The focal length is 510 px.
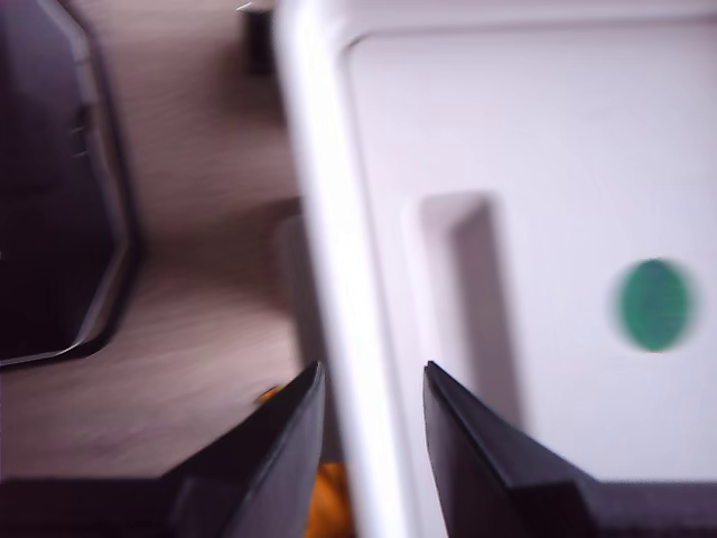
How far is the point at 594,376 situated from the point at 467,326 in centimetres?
5.4

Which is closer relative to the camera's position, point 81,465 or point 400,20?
point 400,20

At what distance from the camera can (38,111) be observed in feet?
2.070

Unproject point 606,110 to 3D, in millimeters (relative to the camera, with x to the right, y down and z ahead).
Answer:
(92, -61, 196)

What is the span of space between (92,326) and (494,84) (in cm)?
68.1

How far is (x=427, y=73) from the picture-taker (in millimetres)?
180

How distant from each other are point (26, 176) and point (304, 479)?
0.678 metres

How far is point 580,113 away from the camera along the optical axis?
19.3 centimetres

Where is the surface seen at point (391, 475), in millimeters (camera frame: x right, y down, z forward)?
(9, 68, 169)

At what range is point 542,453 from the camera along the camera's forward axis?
86mm

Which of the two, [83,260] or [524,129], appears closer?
[524,129]

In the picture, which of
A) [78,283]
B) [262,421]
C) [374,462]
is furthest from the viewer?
[78,283]

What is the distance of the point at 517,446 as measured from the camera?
88 millimetres

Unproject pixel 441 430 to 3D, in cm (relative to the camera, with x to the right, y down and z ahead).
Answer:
(1.6, 3.4, 10.8)

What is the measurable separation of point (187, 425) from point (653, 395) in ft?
2.519

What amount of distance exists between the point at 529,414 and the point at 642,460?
0.172ft

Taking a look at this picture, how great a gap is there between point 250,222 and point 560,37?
67.6cm

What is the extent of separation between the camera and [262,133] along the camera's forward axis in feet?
2.641

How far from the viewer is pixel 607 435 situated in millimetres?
197

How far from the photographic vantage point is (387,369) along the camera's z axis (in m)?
0.174

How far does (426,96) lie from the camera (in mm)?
181

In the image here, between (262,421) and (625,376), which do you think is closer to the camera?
(262,421)

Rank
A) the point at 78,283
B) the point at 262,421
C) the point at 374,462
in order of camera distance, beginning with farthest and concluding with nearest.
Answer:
the point at 78,283
the point at 374,462
the point at 262,421
